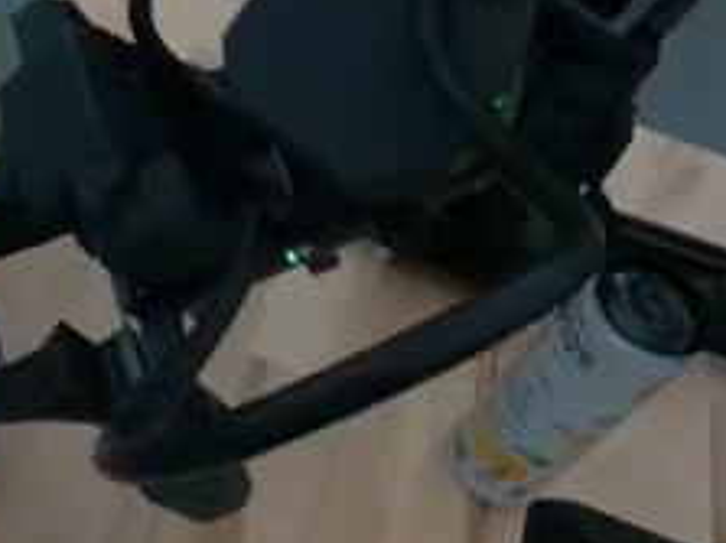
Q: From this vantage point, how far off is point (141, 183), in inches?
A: 10.5 in.
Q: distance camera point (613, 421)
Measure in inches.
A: 20.5 in.
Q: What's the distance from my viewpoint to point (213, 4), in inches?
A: 29.9 in.
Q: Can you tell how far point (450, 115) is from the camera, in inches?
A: 9.5 in.
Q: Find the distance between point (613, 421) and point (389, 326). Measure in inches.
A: 6.4 in.
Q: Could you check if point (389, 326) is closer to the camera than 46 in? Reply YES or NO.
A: YES.
